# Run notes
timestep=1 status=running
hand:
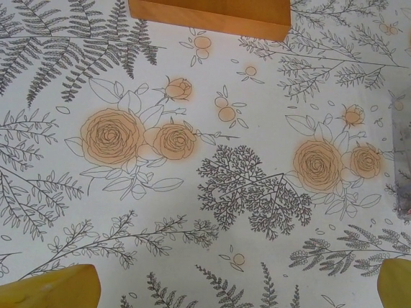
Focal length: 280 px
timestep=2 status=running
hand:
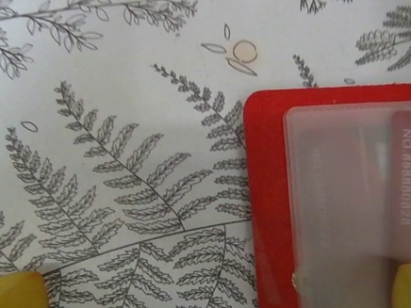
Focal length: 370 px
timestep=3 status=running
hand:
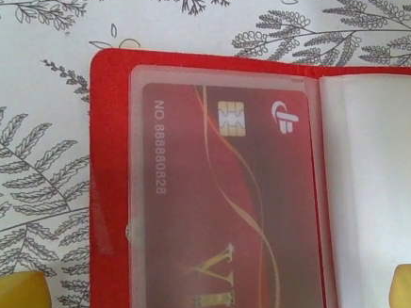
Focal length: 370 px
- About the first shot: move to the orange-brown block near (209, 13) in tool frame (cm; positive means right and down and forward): [-1.9, -8.8, +16.4]
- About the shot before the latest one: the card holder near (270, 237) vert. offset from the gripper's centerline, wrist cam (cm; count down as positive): -0.5
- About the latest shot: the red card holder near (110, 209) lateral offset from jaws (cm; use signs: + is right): -3.0
